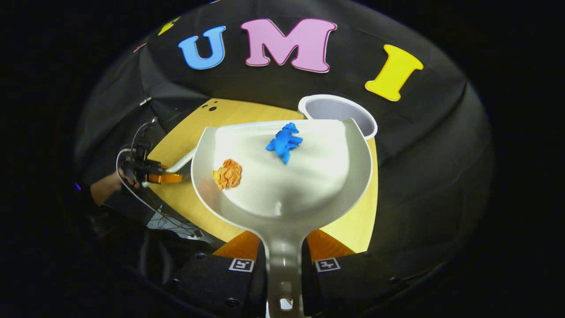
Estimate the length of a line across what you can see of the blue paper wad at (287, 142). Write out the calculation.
Real size: about 3.0 cm
Opposite edges: (276, 133), (294, 148)
Size in the image = sqrt((294 - 276)^2 + (148 - 133)^2) = 23 px
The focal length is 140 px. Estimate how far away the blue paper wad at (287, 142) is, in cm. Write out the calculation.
Distance from the camera = focal length * real size / size in the image = 140 * 3.0 / 23 = 18.3 cm
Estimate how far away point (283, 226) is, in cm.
12.1
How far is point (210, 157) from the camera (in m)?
0.167
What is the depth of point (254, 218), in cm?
13.5
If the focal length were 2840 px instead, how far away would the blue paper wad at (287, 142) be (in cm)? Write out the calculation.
Distance from the camera = focal length * real size / size in the image = 2840 * 3.0 / 23 = 370.4 cm
